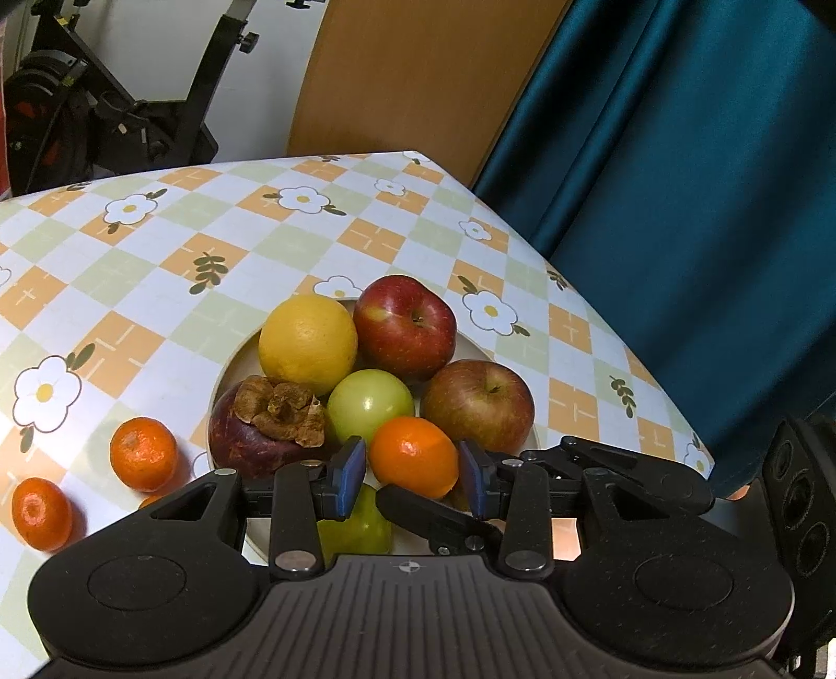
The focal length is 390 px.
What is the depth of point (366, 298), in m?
0.22
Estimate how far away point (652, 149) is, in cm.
34.4
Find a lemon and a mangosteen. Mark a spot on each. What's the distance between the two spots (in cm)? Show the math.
Lemon: at (309, 338), depth ≈ 19.2 cm
Mangosteen: at (260, 426), depth ≈ 14.5 cm
Offset in the image plane ≈ 3.7 cm
Depth offset = 19.2 - 14.5 = 4.7 cm
Straight-line distance = sqrt(offset in the image plane^2 + depth offset^2) = sqrt(3.7^2 + 4.7^2) = 6.0 cm
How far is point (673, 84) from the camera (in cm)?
28.6
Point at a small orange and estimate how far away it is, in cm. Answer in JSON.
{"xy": [412, 461], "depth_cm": 14.7}
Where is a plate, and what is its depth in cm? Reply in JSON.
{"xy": [238, 360], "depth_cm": 20.1}
